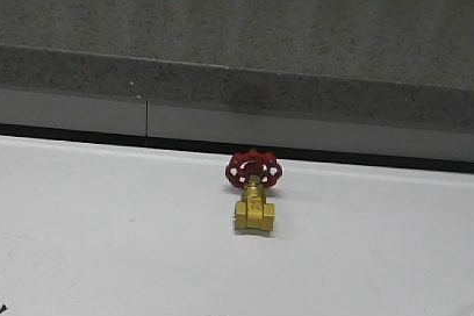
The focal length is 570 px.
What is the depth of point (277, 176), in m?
0.533
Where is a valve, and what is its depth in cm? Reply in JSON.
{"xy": [253, 170], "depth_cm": 52.6}
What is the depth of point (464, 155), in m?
0.592
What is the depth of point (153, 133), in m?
0.588
